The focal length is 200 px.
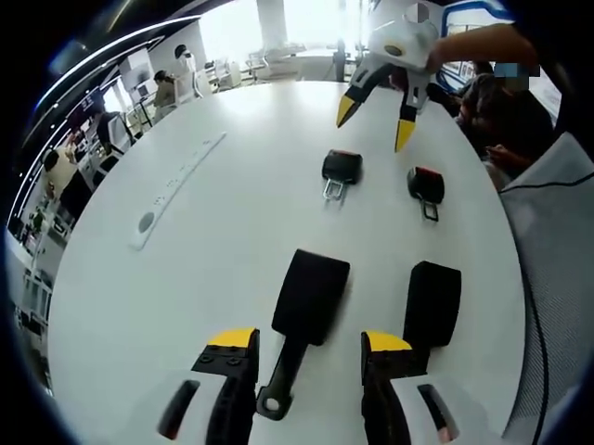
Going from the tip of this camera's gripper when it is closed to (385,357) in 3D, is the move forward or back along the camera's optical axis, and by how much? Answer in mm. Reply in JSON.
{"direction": "back", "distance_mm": 41}

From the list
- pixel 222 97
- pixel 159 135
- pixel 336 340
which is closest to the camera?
pixel 336 340

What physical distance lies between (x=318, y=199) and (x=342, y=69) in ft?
2.621

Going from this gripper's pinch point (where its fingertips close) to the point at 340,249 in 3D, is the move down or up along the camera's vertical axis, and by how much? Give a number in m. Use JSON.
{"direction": "up", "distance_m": 0.046}

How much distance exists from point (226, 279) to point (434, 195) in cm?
26.2

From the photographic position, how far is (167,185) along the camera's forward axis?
0.283 metres

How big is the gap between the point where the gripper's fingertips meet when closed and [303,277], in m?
0.047

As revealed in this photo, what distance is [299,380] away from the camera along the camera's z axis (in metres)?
0.136

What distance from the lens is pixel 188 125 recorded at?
429 mm

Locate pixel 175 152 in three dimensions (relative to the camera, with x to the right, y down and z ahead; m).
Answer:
(-0.300, -0.195, 0.347)

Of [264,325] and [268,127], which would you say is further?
[268,127]

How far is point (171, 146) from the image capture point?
1.216ft

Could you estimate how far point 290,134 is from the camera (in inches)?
12.49

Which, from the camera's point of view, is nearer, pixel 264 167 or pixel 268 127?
pixel 264 167

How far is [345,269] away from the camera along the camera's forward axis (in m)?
0.158

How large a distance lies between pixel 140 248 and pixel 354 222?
30.0 cm

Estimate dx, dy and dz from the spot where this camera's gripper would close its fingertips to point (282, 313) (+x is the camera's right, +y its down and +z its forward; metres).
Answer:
(-0.022, 0.001, 0.028)

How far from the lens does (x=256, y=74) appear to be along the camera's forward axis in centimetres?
226.9

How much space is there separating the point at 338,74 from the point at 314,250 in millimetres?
853

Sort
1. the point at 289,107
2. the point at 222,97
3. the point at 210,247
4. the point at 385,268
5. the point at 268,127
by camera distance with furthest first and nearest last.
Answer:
the point at 222,97
the point at 289,107
the point at 268,127
the point at 210,247
the point at 385,268

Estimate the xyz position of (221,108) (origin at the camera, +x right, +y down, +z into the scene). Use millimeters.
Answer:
(-256, -386, 458)

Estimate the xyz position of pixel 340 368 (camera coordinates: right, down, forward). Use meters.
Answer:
(0.029, 0.112, 0.139)

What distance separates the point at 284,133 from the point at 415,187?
242 mm

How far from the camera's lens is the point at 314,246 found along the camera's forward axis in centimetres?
20.2

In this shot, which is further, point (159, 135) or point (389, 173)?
point (159, 135)

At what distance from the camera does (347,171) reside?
8.95 inches

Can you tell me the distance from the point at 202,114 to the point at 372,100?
502 millimetres
